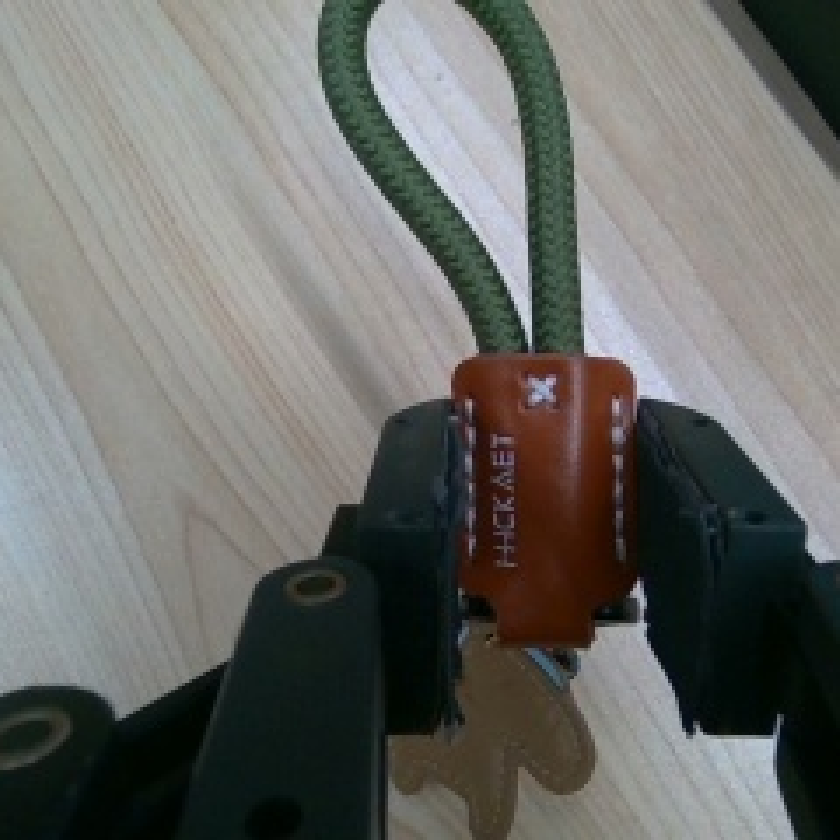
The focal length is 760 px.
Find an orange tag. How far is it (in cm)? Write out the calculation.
Position in the image: (547, 407)
Opposite edges: (544, 355), (544, 645)
Size in pixels = 645 - 355 = 290 px
True size ≈ 3.7 cm
Distance from the camera = focal length · true size / size in pixels = 760 · 3.7 / 290 = 9.7 cm
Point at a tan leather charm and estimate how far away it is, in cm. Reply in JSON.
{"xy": [526, 729], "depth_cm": 16.1}
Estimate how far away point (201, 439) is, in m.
0.176
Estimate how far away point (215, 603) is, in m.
0.170
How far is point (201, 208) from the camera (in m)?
0.185
